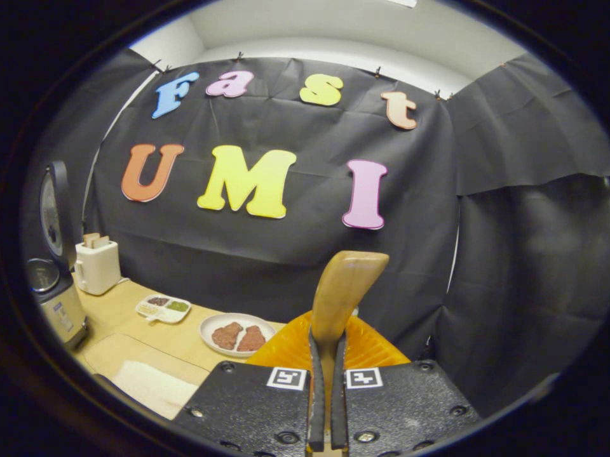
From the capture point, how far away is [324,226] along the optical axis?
2.632 ft

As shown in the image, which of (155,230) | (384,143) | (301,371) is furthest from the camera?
(384,143)

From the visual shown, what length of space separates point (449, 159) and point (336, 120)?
62.6 cm

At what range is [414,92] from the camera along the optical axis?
889 millimetres

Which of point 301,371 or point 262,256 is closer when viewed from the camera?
point 301,371

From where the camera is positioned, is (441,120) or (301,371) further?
(441,120)

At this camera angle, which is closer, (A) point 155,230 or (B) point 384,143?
(A) point 155,230

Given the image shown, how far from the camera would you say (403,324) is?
0.731m

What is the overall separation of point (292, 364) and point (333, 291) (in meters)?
0.045

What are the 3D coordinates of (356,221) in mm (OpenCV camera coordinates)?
(200, -30, 790)

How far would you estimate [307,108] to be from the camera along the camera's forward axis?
83.0 cm

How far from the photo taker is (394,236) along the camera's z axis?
2.625 ft

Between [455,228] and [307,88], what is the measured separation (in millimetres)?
1091

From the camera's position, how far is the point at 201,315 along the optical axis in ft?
1.712

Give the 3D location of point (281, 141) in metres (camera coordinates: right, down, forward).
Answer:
(-0.109, -0.434, 0.833)

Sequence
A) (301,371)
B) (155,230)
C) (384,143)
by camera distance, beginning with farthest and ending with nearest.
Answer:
(384,143)
(155,230)
(301,371)

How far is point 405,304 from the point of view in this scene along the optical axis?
737 millimetres

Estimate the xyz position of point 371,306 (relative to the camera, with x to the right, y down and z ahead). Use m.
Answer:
(0.262, 0.358, 0.739)

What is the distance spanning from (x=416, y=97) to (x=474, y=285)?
125.4 centimetres

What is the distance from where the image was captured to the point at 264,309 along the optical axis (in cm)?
76.4

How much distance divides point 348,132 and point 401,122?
1.095 ft

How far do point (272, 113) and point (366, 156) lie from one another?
1.650 feet

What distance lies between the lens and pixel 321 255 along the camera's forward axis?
2.606ft
